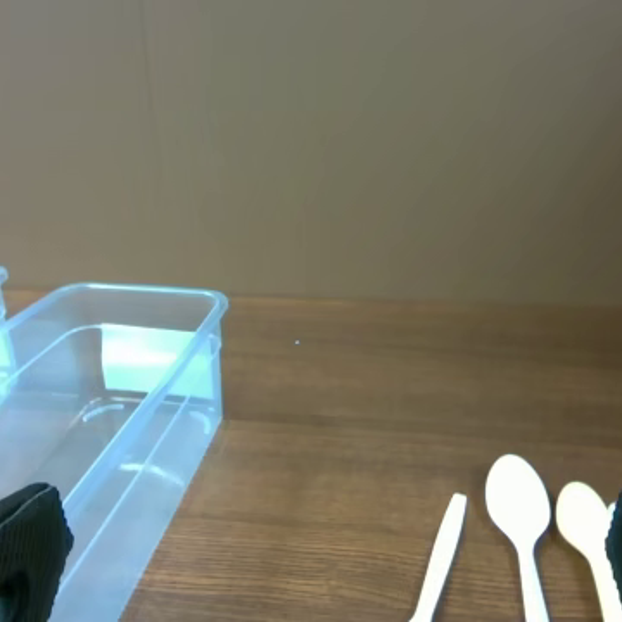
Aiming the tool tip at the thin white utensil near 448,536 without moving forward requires 6.5 cm right and 18.9 cm down.
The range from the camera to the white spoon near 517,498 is 35.3 cm.
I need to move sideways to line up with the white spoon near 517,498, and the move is 11.3 cm right.
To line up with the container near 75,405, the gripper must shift left.
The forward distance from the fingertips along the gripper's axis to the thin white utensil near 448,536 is 17.4 cm.
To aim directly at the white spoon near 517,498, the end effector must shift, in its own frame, down.
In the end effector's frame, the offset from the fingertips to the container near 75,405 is 20.5 cm left, 17.7 cm down and 29.0 cm forward.
